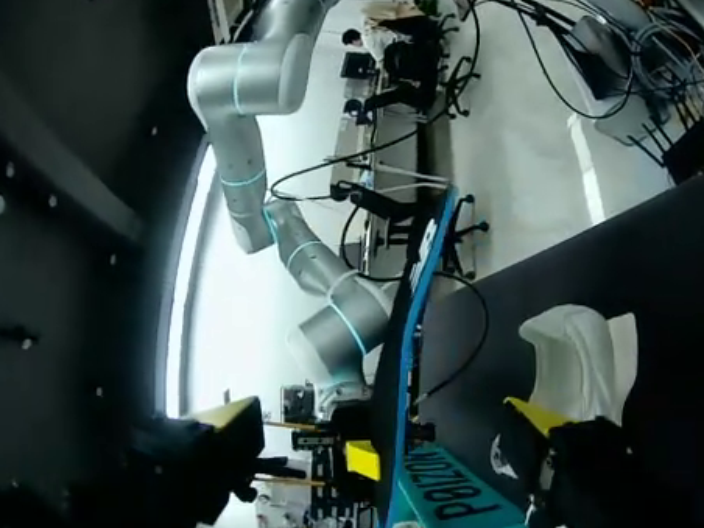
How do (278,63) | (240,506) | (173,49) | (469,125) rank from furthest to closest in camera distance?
(173,49)
(240,506)
(469,125)
(278,63)

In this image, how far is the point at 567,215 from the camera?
1.308 meters

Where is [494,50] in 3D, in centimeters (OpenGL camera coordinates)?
(113.0, 181.2, -212.5)

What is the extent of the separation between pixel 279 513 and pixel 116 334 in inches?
109.39

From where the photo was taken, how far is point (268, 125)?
12.946 ft

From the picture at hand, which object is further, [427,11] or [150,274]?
[427,11]

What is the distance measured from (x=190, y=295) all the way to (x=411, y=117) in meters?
3.382

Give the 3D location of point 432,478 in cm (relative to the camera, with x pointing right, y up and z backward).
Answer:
(14.5, -40.2, -50.7)

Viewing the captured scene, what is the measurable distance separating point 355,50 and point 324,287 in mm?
5080

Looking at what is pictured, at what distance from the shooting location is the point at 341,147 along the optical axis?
3811 millimetres

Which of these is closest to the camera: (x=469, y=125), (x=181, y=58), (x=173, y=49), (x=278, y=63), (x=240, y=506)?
(x=278, y=63)

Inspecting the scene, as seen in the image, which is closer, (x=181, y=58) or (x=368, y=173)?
(x=368, y=173)

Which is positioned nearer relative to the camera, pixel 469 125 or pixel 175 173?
pixel 469 125

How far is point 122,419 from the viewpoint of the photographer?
2.738 meters

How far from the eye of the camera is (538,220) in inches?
61.81

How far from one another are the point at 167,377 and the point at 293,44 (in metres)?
3.322

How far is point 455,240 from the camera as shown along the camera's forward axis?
247.6 cm

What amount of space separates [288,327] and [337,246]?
101.5cm

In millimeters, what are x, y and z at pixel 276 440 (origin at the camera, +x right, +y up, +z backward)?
(-808, -1783, -2966)

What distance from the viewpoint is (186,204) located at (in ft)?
10.766

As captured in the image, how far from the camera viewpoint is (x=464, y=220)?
2.602 m

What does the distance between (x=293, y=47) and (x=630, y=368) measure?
59.1 cm

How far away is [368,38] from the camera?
130.01 inches
